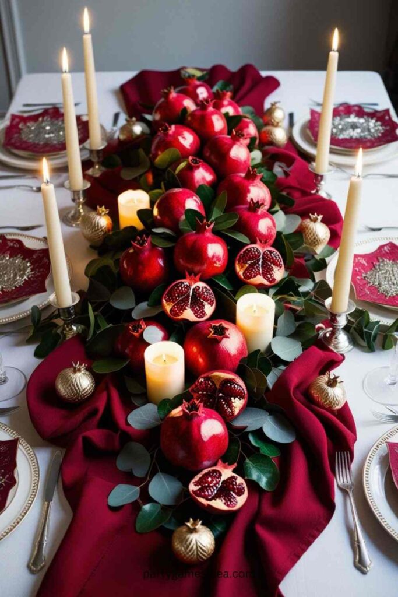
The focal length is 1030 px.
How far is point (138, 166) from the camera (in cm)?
207.6
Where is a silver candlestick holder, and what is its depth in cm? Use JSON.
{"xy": [337, 329], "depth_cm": 164.3}
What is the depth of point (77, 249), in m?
1.96
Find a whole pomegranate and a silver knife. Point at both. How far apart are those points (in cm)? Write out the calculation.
Whole pomegranate: at (193, 436), depth ≈ 134.9 cm
Silver knife: at (45, 516), depth ≈ 136.5 cm
Offset in the image plane ≈ 22.3 cm
Depth offset = 136.5 - 134.9 = 1.6 cm
Straight-line distance = √(offset in the image plane² + depth offset²) = √(22.3² + 1.6²) = 22.4 cm
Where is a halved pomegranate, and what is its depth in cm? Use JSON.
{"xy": [219, 489], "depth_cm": 134.5}
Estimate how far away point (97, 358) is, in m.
1.60
